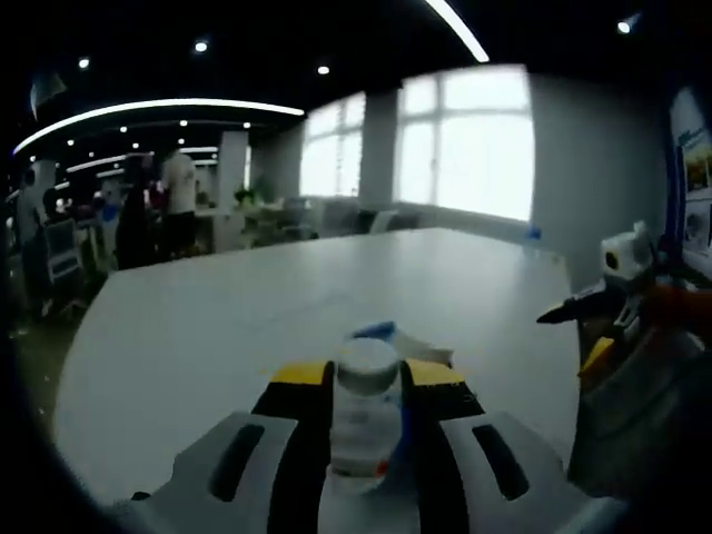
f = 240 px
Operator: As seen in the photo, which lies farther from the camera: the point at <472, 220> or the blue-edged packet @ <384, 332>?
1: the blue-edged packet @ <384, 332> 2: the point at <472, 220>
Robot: 2
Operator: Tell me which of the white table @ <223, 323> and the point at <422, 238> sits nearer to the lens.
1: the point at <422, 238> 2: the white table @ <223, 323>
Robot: 2
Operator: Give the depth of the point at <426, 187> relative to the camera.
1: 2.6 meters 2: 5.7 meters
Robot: 1
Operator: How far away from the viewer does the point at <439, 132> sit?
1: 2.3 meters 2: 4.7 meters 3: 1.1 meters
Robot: 1
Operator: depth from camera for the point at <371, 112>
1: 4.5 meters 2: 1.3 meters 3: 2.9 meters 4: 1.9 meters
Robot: 3
